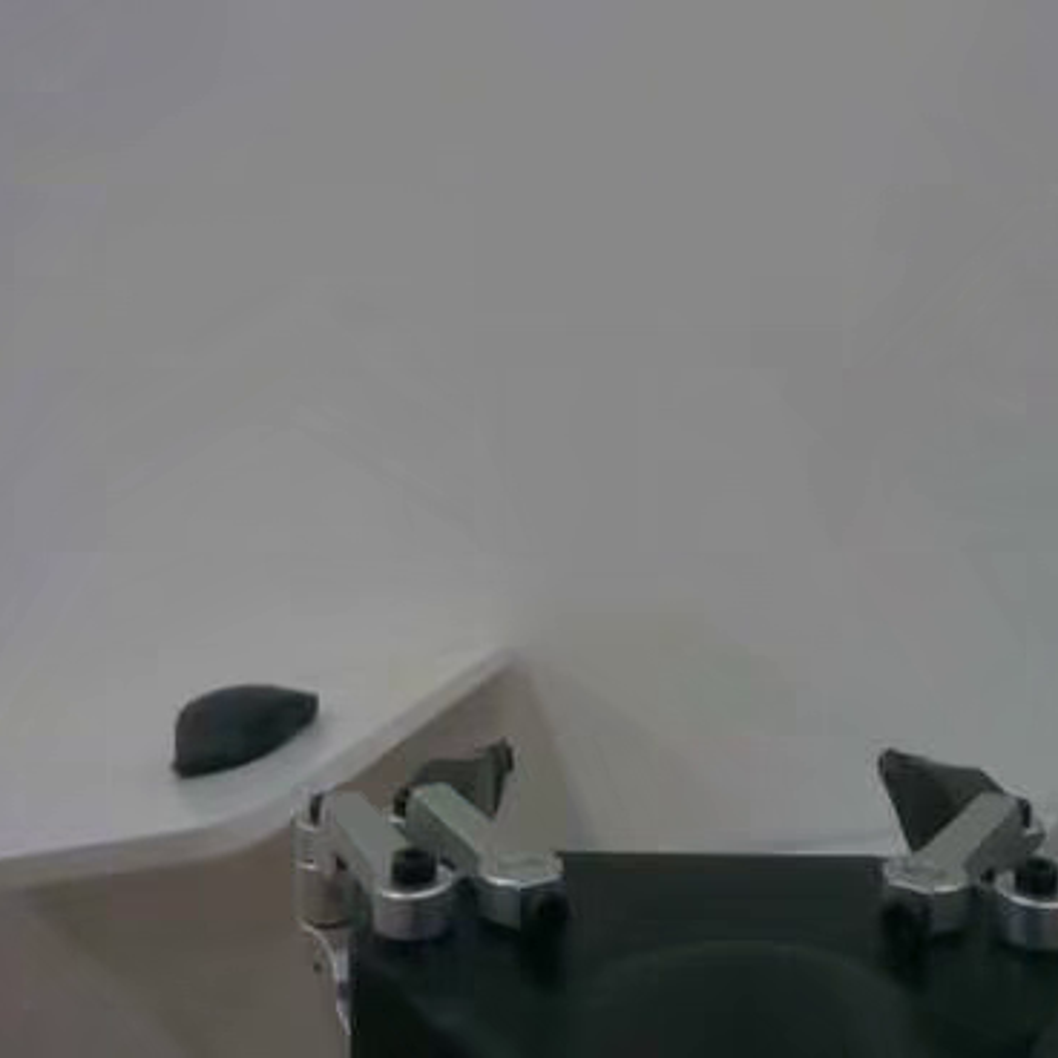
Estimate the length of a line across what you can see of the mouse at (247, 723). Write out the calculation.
Physical span ≈ 8.2 cm
Edge pixels: (176, 738), (317, 710)
Apparent span = sqrt((317 - 176)^2 + (738 - 710)^2) = 144 px
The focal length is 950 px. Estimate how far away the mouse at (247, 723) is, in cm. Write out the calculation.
Distance from the camera = focal length * physical span / apparent span = 950 * 8.2 / 144 = 54.1 cm
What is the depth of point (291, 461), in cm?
75.9
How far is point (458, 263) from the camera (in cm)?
70.6
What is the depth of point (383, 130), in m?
0.70
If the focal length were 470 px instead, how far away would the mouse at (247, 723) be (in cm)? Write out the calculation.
Distance from the camera = focal length * physical span / apparent span = 470 * 8.2 / 144 = 26.8 cm
